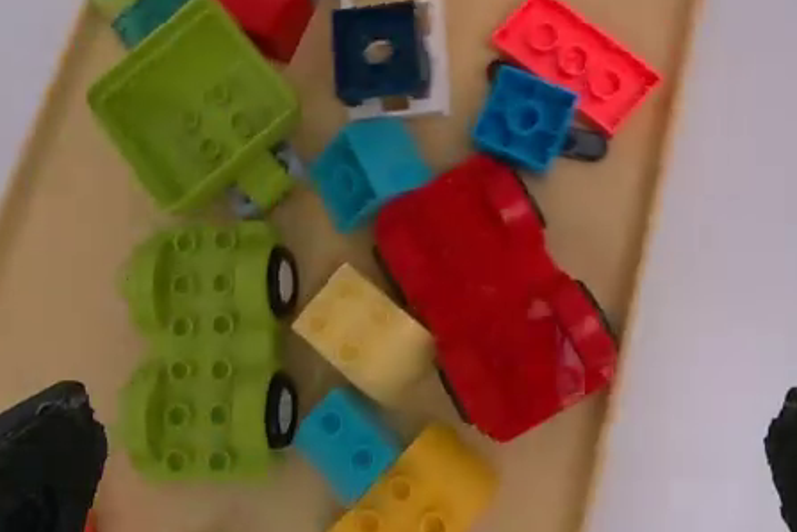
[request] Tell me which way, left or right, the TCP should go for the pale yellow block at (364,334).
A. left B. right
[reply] A
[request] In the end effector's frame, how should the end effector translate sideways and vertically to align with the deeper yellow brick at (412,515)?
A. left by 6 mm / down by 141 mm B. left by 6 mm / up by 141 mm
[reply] A
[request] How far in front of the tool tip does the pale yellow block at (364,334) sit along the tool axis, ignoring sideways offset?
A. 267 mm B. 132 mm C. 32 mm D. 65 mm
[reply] B
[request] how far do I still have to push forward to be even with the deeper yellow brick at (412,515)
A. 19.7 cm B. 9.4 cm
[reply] B
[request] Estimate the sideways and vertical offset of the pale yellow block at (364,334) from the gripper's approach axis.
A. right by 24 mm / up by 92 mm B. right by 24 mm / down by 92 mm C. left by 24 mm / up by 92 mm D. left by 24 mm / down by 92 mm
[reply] D
